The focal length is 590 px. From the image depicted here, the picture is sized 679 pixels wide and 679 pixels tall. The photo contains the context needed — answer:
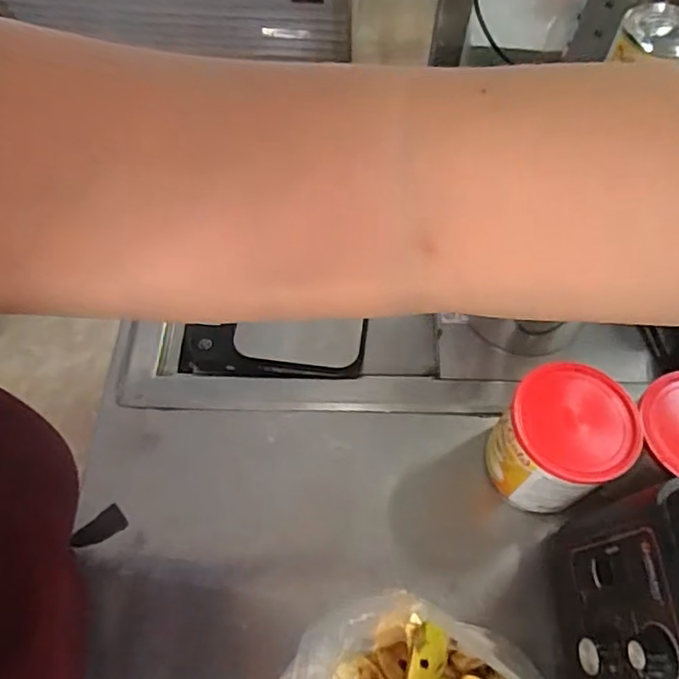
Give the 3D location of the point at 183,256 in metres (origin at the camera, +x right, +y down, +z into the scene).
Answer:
(-0.044, -0.024, 0.168)

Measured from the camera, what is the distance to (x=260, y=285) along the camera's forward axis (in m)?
0.18

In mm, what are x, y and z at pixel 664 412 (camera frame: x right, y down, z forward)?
(262, 59, 477)

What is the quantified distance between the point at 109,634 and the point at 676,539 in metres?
0.45

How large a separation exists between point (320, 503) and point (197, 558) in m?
0.12

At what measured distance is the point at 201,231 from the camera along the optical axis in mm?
165

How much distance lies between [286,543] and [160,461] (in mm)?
147

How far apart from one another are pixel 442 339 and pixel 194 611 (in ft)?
1.19

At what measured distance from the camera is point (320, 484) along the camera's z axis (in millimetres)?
564

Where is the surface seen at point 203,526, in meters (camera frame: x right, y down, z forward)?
(-0.127, 0.174, 0.552)

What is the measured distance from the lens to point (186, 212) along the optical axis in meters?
0.16

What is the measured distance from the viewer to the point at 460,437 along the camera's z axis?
1.922ft

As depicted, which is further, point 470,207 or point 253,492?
point 253,492

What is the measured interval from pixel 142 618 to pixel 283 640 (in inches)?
4.91

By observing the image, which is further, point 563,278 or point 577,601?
point 577,601

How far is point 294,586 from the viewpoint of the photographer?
1.727ft

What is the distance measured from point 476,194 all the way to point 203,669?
1.579 ft

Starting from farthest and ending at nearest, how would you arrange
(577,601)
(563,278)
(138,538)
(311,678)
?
(138,538) > (577,601) > (311,678) > (563,278)

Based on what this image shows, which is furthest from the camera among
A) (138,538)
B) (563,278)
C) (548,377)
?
(138,538)

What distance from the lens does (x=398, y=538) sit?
0.54 metres

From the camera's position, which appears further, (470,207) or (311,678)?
(311,678)

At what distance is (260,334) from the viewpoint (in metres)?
0.61

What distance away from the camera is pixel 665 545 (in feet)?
1.24
